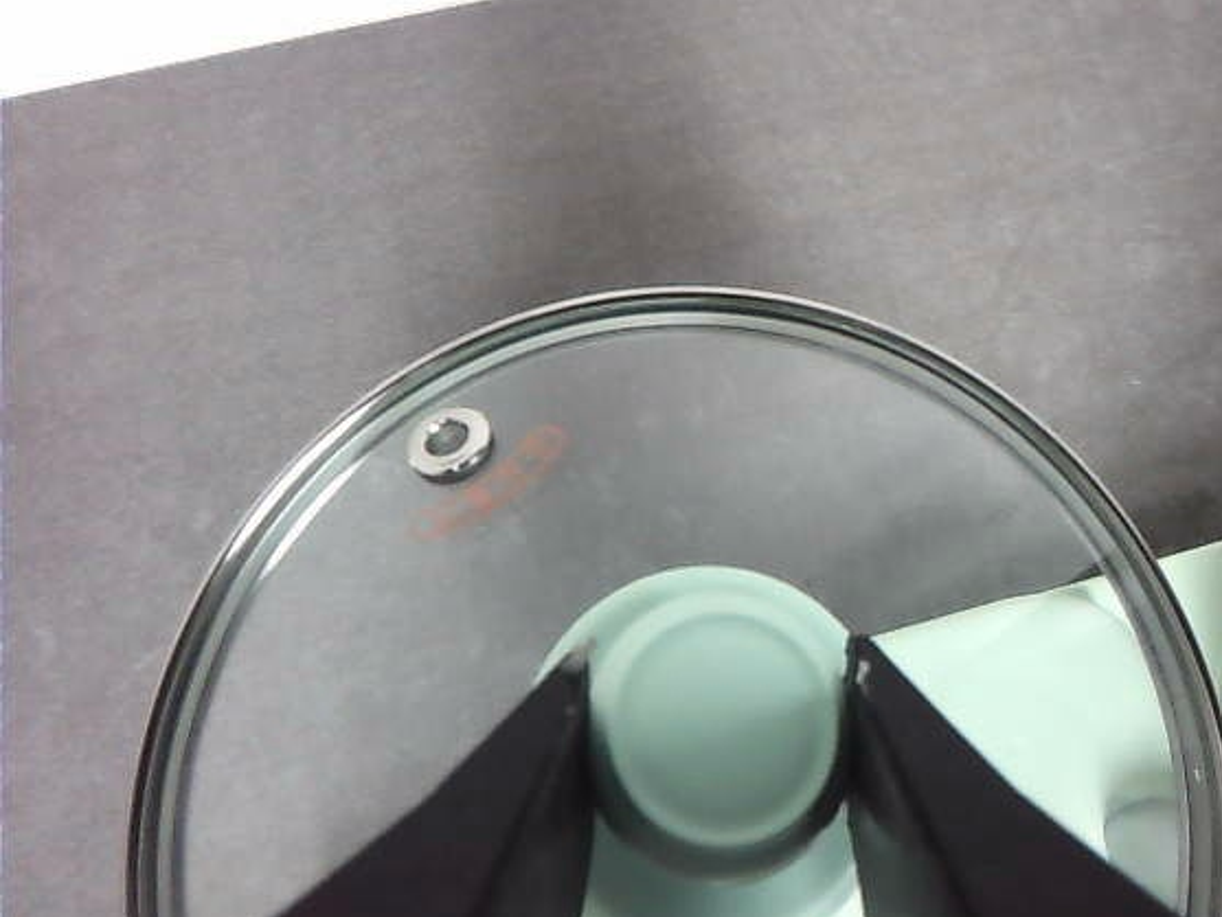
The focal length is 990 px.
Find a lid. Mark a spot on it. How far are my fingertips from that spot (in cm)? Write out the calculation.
Where the fingertips would meet: at (726, 679), depth ≈ 12.3 cm
Lid: at (597, 444), depth ≈ 15.8 cm
Ahead = object depth − fingertip depth = 15.8 − 12.3 = 3.5 cm
Right of the fingertips ≈ -2.0 cm
Down from the fingertips ≈ -2.9 cm
Distance = √(ahead² + right² + down²) = √(3.5² + (-2.0)² + (-2.9)²) = 5.0 cm
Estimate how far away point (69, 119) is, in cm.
41.2
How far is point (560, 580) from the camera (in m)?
0.152
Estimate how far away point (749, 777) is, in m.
0.102
